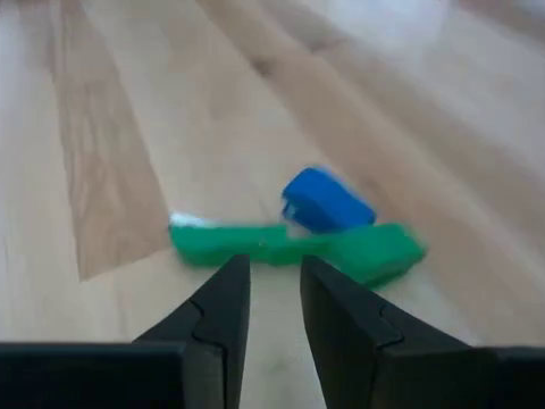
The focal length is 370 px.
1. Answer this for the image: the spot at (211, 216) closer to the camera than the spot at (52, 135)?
Yes.
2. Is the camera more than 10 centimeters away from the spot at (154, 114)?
Yes.
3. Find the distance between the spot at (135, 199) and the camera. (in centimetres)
It's 18.4 centimeters away.
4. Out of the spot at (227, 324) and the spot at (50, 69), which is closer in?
the spot at (227, 324)
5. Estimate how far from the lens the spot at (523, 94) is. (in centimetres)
Close to 22.9 centimeters.
